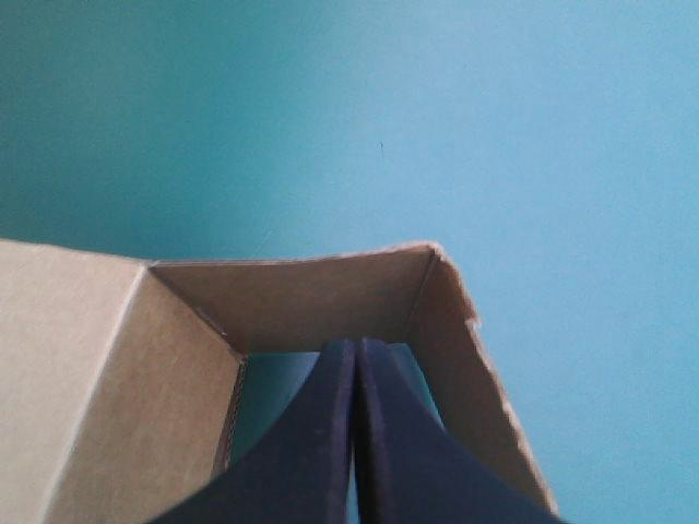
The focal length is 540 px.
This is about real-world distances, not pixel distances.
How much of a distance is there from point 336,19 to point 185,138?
0.150 meters

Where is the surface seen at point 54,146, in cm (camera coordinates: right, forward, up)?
(-22.0, 40.7, 6.7)

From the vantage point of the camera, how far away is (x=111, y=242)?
0.386 metres

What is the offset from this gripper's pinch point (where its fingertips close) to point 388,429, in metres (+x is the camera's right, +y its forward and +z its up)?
(0.005, -0.040, 0.003)

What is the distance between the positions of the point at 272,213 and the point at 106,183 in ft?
0.411

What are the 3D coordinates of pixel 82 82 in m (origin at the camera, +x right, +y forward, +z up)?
(-0.205, 0.420, 0.119)

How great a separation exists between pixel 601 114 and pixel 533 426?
22.5 cm

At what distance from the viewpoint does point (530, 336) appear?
0.357m

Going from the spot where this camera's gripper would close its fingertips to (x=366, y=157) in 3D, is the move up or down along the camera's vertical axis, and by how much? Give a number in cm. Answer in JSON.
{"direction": "up", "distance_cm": 9.0}

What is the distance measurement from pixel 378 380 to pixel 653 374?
320mm

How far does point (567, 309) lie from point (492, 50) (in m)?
0.200

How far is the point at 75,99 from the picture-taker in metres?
0.417

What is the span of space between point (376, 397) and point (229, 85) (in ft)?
1.198

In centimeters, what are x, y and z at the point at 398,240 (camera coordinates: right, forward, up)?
(3.5, 37.7, -0.3)

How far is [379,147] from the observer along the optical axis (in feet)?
1.298

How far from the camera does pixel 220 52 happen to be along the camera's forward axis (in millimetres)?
422

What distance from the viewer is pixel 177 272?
230 mm

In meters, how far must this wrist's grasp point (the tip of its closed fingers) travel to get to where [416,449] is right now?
0.046

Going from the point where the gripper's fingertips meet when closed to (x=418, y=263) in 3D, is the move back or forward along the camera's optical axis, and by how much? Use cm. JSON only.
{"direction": "forward", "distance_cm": 11.6}

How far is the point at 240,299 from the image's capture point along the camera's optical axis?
265 mm

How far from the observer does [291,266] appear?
233 millimetres

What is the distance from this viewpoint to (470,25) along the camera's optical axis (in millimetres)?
418
